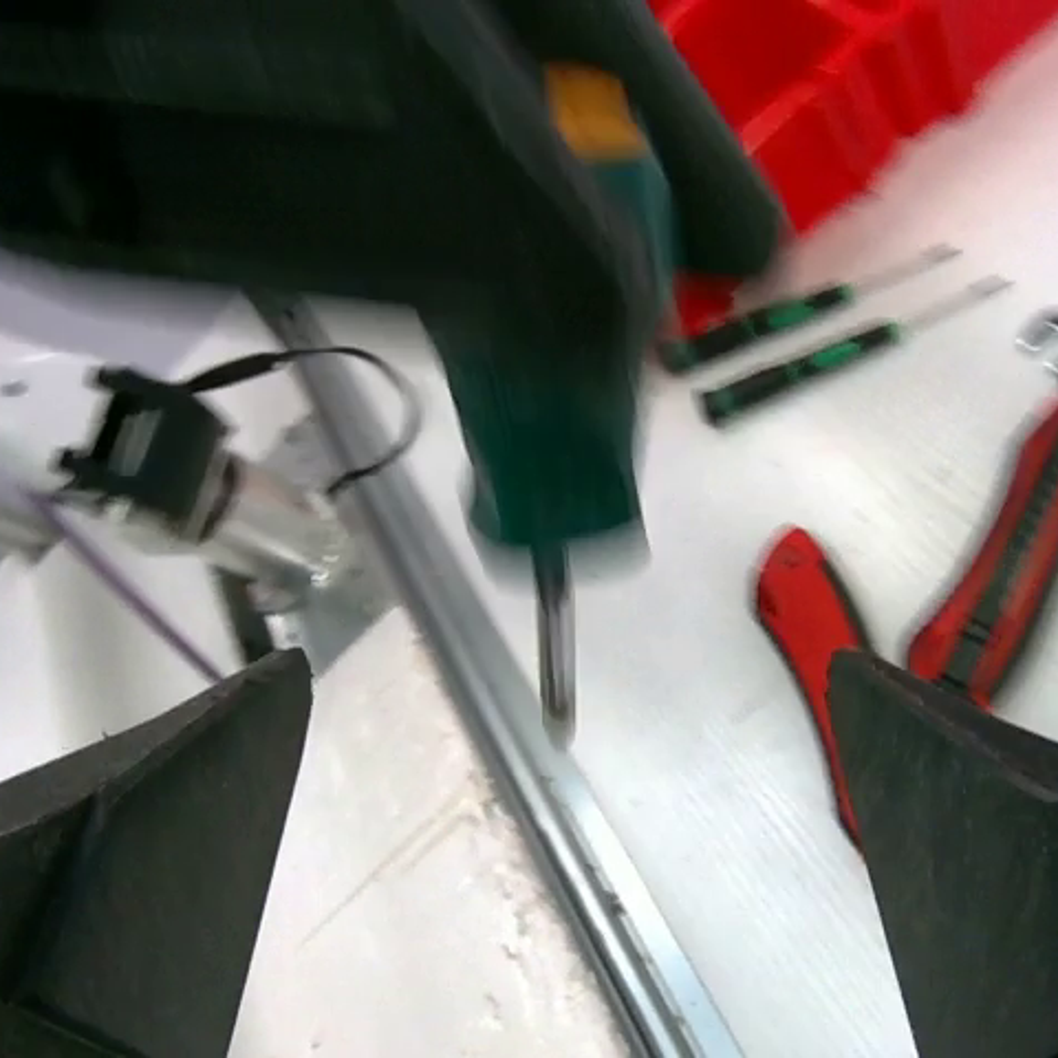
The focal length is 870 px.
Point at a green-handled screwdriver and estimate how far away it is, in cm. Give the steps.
Pixel: (726, 402)
Edges: (701, 412), (1004, 290)
Size in pixels = sqrt((1004 - 701)**2 + (412 - 290)**2) = 327 px
Actual size ~ 14.4 cm
Distance from the camera = focal length * actual size / size in pixels = 870 * 14.4 / 327 = 38.3 cm
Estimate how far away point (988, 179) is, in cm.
40.6
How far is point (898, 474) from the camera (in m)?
0.375
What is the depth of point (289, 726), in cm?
13.8
